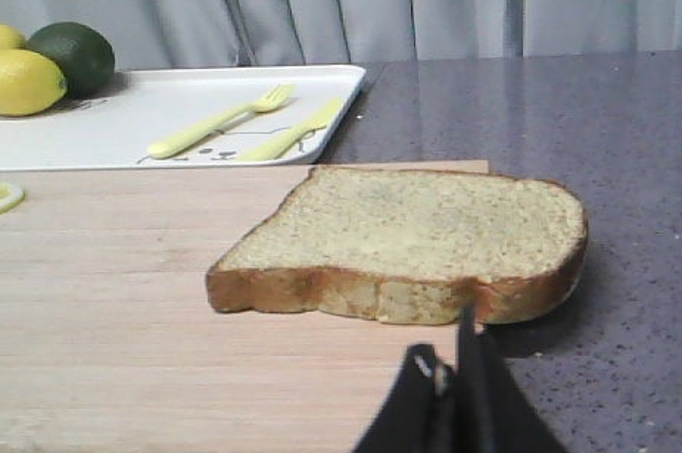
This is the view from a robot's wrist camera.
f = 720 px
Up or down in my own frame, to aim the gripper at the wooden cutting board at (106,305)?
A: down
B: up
A
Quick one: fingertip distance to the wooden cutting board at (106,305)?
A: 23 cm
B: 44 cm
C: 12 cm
A
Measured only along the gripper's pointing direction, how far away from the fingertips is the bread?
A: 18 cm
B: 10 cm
A
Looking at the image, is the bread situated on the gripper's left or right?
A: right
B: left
B
